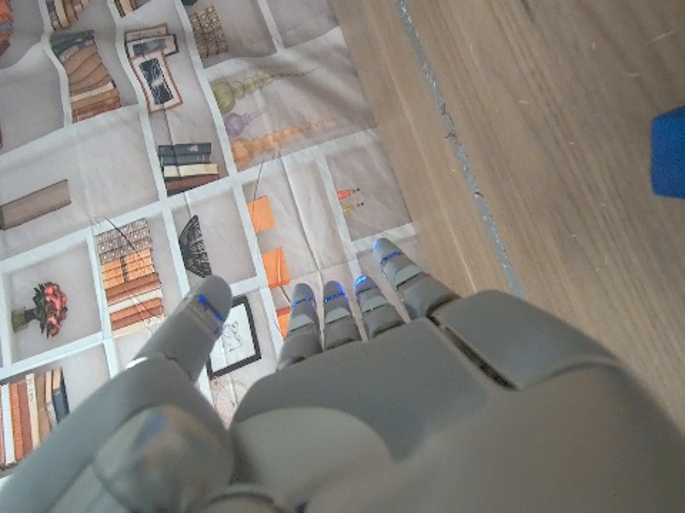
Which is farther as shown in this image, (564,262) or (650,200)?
(564,262)

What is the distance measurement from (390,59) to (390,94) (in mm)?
48

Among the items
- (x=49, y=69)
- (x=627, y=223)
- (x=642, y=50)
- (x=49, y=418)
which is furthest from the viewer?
(x=49, y=69)

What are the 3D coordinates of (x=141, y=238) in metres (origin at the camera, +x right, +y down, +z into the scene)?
(-0.365, -0.029, 0.568)

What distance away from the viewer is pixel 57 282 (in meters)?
0.56

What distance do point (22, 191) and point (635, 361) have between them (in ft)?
2.99

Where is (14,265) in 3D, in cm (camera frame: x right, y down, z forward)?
(-61.5, 1.6, 57.7)

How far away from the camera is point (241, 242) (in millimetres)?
556

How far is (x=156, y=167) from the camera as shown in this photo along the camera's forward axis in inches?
23.23

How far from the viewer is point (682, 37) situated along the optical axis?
11.9 cm

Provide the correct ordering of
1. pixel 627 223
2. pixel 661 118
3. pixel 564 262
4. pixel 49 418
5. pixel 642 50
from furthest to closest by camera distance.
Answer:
pixel 49 418
pixel 564 262
pixel 627 223
pixel 642 50
pixel 661 118

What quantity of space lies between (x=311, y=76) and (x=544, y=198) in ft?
1.70

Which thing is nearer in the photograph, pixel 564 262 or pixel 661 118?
pixel 661 118

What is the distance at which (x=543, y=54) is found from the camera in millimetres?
180

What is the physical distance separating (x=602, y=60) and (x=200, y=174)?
57.7 cm

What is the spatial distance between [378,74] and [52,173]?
63.9 centimetres

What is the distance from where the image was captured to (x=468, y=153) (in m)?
0.29

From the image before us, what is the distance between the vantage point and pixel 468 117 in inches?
10.68

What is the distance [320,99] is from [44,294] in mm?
602

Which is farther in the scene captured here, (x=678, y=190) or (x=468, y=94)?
(x=468, y=94)

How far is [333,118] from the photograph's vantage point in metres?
0.59

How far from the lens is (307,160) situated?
1.887 ft

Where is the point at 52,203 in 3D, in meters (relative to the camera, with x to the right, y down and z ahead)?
(-0.557, -0.094, 0.594)
